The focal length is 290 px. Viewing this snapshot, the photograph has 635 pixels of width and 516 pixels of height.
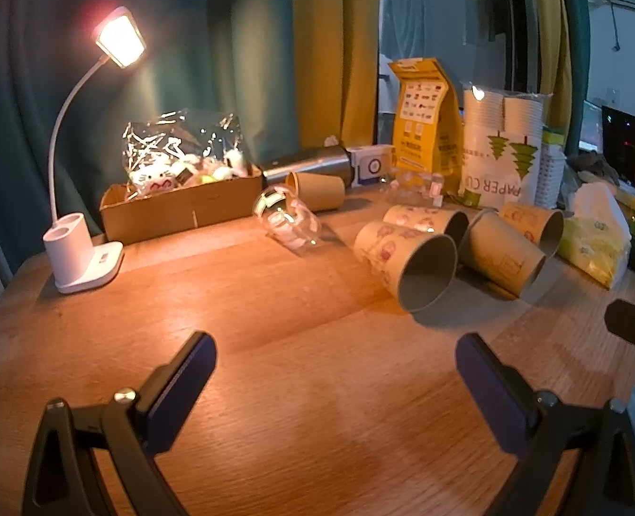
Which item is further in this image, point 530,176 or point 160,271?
point 530,176

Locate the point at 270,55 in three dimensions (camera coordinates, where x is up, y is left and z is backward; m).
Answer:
(0.323, 0.080, -0.381)

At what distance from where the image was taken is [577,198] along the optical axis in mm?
295

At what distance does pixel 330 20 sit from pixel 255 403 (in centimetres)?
54.3

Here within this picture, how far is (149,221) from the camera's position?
0.391 metres

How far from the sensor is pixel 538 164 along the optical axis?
0.369m

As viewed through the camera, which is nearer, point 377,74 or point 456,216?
point 456,216

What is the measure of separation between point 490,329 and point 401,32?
1855mm

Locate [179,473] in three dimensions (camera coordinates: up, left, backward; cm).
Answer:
(-13.0, 8.6, -12.6)

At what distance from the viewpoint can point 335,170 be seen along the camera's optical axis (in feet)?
1.607

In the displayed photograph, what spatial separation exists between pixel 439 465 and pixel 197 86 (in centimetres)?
60.5

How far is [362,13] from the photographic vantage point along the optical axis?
0.388 meters

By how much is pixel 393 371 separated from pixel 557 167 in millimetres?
518

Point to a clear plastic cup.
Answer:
(285,220)

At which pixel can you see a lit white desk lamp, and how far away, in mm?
[83,260], 303 mm

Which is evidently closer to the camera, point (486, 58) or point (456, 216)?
point (456, 216)

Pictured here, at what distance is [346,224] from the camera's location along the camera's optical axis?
42.1 centimetres

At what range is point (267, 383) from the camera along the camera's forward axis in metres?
0.193

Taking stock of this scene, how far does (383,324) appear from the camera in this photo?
242 mm
